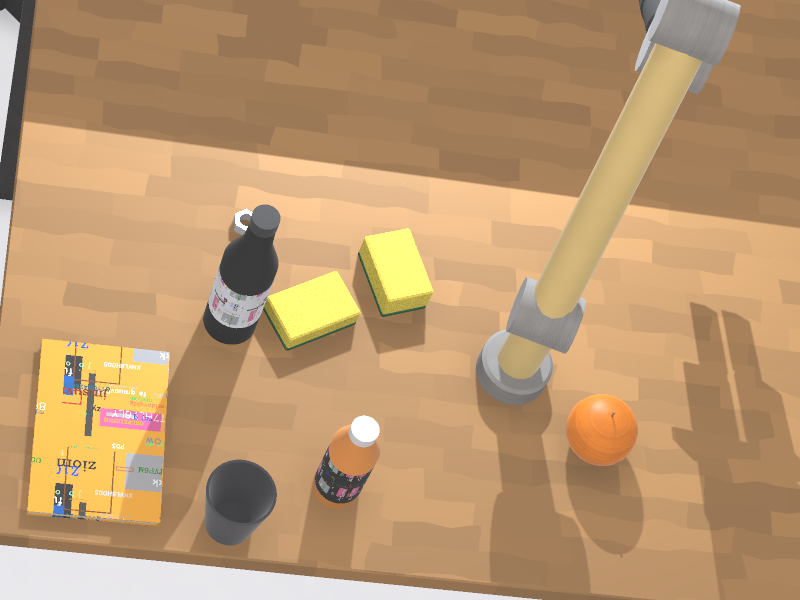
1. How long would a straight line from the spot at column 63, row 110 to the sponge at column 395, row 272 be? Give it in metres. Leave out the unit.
0.43
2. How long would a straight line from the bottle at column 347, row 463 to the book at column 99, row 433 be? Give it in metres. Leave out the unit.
0.27
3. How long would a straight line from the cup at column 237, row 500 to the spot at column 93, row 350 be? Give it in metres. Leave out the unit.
0.23
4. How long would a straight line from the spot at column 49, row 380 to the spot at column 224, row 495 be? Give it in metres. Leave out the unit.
0.23
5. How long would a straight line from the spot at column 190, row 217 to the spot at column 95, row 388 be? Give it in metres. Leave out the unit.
0.25
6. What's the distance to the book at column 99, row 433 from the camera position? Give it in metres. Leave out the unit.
2.37
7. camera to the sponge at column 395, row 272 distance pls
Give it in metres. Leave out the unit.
2.52
